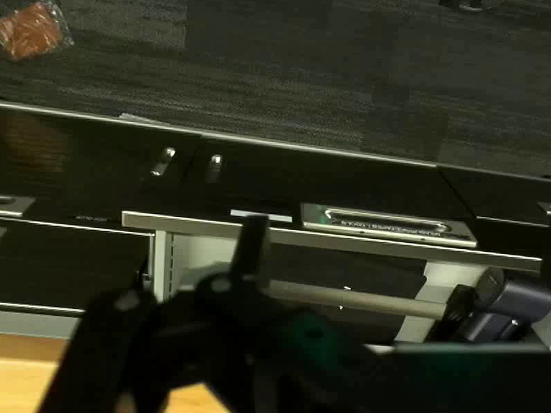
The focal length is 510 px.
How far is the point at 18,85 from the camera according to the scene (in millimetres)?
1451

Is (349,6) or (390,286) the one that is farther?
(349,6)

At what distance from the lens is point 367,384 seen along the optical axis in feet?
0.245

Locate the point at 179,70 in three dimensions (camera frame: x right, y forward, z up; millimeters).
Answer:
(-261, 1421, 374)

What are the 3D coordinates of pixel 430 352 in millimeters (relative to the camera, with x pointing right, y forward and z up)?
(30, 95, -28)

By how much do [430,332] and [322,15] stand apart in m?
0.949

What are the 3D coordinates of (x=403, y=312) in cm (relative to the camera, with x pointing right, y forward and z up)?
(17.0, 66.0, -14.2)

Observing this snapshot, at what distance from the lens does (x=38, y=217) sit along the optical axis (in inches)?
31.35

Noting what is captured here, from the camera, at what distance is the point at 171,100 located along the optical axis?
145.1 cm

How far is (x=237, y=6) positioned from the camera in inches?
53.30

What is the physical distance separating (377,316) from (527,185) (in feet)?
1.725

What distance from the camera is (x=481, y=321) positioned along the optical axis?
669 mm

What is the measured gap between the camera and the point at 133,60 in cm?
141.8

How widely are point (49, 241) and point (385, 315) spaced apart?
1.567 ft

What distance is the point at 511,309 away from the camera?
0.642 metres

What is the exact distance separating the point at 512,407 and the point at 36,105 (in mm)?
1576

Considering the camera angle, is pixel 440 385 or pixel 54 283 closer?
pixel 440 385

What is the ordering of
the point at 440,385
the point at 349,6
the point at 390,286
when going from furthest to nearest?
the point at 349,6
the point at 390,286
the point at 440,385

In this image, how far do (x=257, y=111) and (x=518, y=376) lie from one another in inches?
55.18

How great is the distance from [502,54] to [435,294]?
3.149 ft

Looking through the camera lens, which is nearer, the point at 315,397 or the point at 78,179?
the point at 315,397

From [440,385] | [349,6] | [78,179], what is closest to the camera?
[440,385]

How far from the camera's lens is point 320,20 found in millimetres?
1353
